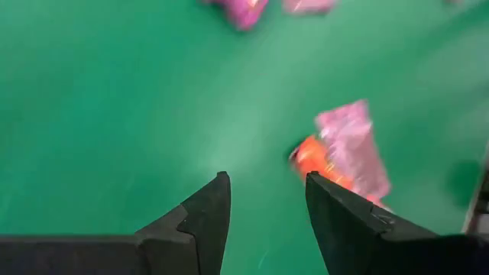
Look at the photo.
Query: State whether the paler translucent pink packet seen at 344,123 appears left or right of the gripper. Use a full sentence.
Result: The lateral correction needed for the paler translucent pink packet seen at 344,123 is to the right.
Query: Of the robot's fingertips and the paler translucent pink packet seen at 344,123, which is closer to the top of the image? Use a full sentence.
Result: The paler translucent pink packet seen at 344,123 is nearer the top of the image than the robot's fingertips.
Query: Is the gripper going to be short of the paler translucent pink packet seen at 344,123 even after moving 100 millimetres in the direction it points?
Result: Yes.
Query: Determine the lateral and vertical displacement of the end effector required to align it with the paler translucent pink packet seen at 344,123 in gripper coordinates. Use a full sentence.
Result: It's 98 millimetres right and 22 millimetres down in the gripper's frame.
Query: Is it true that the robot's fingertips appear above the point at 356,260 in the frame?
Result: Yes.
